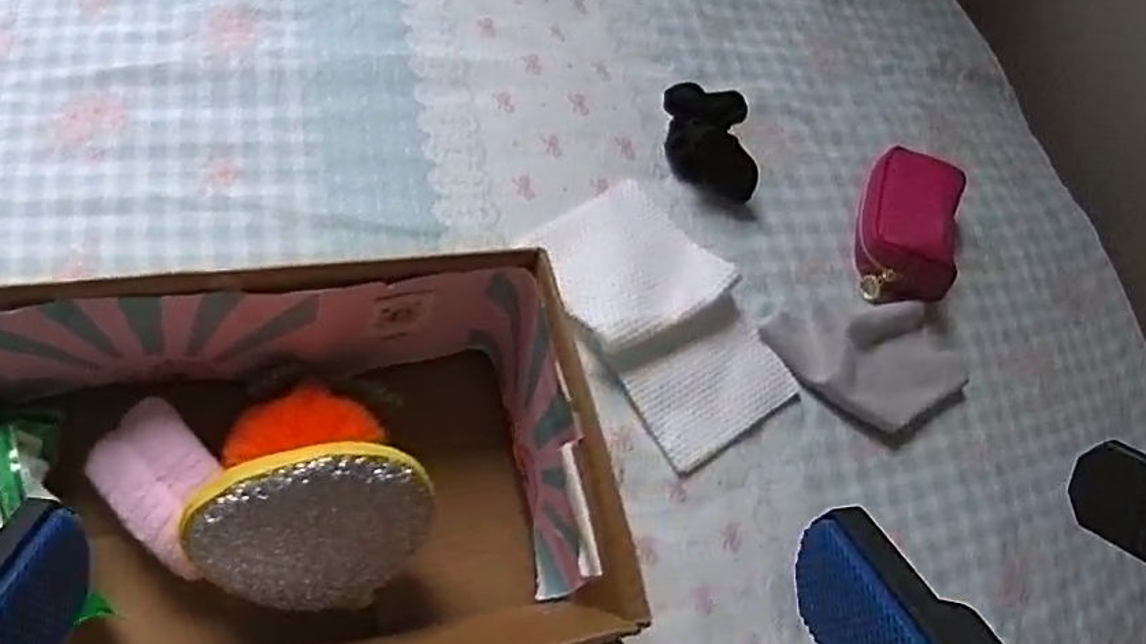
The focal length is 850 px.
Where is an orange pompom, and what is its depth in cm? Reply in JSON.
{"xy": [306, 417], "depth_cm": 35.0}
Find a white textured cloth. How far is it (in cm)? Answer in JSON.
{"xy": [648, 293], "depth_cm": 46.1}
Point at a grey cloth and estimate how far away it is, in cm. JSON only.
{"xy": [883, 362], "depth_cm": 46.4}
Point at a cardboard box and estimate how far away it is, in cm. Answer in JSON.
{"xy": [526, 566], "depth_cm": 38.6}
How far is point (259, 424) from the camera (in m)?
0.350
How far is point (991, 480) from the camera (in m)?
0.442
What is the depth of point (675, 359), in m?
0.455
